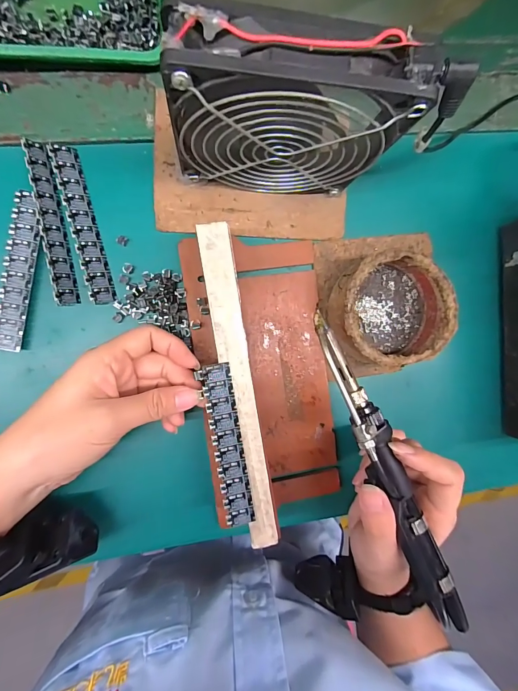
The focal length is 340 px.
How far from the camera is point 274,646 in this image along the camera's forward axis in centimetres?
20.8

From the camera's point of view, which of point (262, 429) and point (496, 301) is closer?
point (262, 429)

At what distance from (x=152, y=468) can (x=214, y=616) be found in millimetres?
109

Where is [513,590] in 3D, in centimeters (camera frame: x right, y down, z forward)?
(124.6, 119.8, 166.2)

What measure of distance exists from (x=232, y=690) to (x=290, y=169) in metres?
0.31

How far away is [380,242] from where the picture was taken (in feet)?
0.90

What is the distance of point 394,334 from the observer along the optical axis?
278 millimetres

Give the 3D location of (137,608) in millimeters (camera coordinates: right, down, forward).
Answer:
(-83, 179, 231)

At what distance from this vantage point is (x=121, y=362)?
0.21 meters

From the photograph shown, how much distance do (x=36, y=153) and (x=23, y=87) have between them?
4.9cm

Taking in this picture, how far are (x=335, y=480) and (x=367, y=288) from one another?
0.16 m

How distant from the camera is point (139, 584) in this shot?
25.9cm

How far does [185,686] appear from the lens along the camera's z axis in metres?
0.18

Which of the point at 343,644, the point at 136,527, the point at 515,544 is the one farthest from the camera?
the point at 515,544

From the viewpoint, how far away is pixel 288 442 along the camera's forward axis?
0.27 meters

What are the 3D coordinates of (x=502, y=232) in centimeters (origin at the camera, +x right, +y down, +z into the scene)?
(20.3, -9.5, 28.3)

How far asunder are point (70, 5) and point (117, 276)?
7.36 inches

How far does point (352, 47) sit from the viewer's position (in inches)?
5.44

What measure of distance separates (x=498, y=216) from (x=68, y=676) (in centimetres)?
44.4

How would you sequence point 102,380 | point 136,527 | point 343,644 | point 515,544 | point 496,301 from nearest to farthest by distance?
point 102,380 → point 343,644 → point 136,527 → point 496,301 → point 515,544

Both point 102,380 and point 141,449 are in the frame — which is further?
point 141,449

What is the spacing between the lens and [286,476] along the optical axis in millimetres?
268

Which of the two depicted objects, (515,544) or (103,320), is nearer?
(103,320)
